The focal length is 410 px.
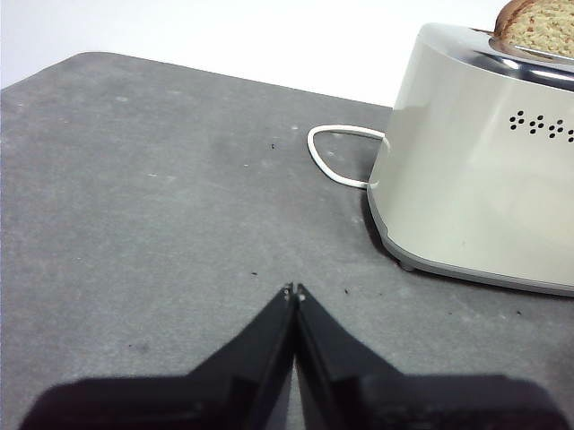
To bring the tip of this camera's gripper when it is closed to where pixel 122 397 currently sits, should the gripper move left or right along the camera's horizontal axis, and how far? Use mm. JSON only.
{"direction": "left", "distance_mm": 23}

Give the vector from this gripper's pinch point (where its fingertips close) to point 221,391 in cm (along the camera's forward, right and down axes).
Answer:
(-7.8, -1.0, -0.3)

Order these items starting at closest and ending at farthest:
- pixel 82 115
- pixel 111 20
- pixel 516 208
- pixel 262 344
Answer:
pixel 262 344
pixel 516 208
pixel 82 115
pixel 111 20

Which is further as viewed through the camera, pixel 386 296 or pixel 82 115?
pixel 82 115

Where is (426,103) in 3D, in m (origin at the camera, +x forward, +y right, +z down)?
(0.303, 0.098, -0.083)

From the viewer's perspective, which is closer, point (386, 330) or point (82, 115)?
point (386, 330)

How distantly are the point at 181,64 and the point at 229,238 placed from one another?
1.675 ft

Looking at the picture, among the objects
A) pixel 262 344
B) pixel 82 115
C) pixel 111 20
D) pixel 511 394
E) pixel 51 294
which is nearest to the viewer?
pixel 511 394

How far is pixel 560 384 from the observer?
11.04 inches

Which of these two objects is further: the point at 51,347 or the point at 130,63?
the point at 130,63

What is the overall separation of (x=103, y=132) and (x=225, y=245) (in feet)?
0.779

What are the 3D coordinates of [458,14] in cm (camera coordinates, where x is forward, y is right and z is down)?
(69.7, 28.1, -34.3)

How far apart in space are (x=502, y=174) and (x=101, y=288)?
28.6 cm

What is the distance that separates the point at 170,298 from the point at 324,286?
0.378ft

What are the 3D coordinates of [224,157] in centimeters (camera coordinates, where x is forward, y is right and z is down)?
(47.1, -8.0, -6.8)

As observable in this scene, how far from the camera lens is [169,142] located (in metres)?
0.476

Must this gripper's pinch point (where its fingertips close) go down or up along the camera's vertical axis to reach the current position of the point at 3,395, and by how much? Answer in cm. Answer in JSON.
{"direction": "down", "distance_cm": 6.6}

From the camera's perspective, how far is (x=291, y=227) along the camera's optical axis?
1.237ft

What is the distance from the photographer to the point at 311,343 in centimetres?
9.2

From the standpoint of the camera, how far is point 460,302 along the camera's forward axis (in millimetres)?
333

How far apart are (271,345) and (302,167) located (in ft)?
1.326

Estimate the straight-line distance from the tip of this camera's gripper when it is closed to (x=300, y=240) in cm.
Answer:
23.1

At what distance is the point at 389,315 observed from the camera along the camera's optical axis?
306mm

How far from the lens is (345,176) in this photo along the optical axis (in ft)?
1.596

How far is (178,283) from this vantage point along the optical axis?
0.965 feet

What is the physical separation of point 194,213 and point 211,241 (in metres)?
0.042

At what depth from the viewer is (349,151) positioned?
0.553 metres
